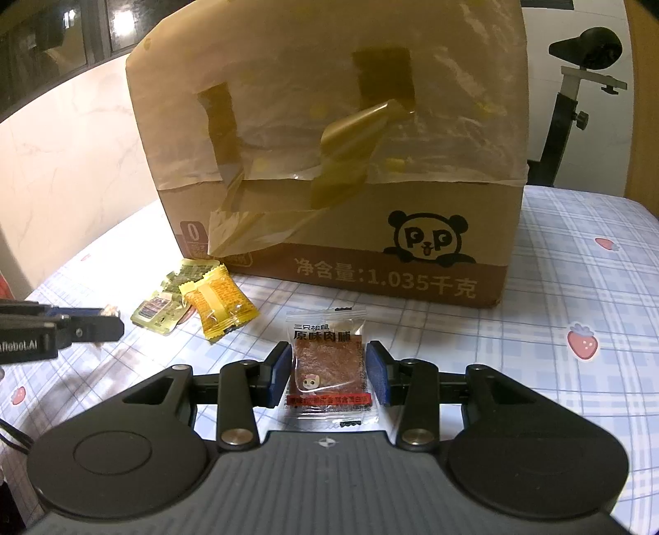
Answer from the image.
direct distance the spot at pixel (330, 284)–the jerky packet at (327, 372) ... 9.7 cm
direct distance the spot at pixel (246, 333)–the cardboard box at (341, 164) ... 13.0 cm
direct distance the spot at pixel (232, 97)–the spot at pixel (553, 153) ... 90.9 cm
direct distance the spot at pixel (327, 286)–the spot at pixel (393, 392) ... 14.4 cm
